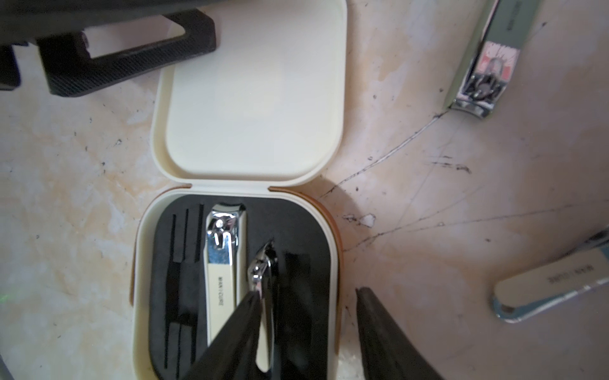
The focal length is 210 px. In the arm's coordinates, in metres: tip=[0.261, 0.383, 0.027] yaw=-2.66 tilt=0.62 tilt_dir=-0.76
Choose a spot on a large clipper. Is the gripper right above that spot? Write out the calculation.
Large clipper: at (224, 259)
Spot straight below the gripper: (305, 309)
Gap right in the image ≈ -0.039 m
Gap up in the image ≈ 0.019 m
Image right, in the arm's axes = (cos(yaw), sin(yaw)) = (cos(-2.66), sin(-2.66)) = (-0.886, -0.463)
Image up, in the arm's axes = (-sin(yaw), cos(yaw)) = (0.463, -0.886)
Move = gap right × image right + gap up × image up = -0.039 × (-0.886, -0.463) + 0.019 × (0.463, -0.886) = (0.043, 0.001) m
New position = tip + move = (0.261, 0.383) + (0.043, 0.001) = (0.304, 0.384) m
Length of the move = √(0.043² + 0.001²) = 0.043 m
Lined up (within 0.02 m)? 0.043 ≥ 0.02, so no
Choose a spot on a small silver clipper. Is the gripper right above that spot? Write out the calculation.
Small silver clipper: at (263, 273)
Spot straight below the gripper: (305, 309)
Gap right in the image ≈ -0.020 m
Gap up in the image ≈ 0.014 m
Image right, in the arm's axes = (cos(yaw), sin(yaw)) = (cos(-2.66), sin(-2.66)) = (-0.886, -0.463)
Image up, in the arm's axes = (-sin(yaw), cos(yaw)) = (0.463, -0.886)
Move = gap right × image right + gap up × image up = -0.020 × (-0.886, -0.463) + 0.014 × (0.463, -0.886) = (0.024, -0.003) m
New position = tip + move = (0.261, 0.383) + (0.024, -0.003) = (0.285, 0.380) m
Length of the move = √(0.024² + (-0.003)²) = 0.024 m
Lined up (within 0.02 m)? 0.024 ≥ 0.02, so no
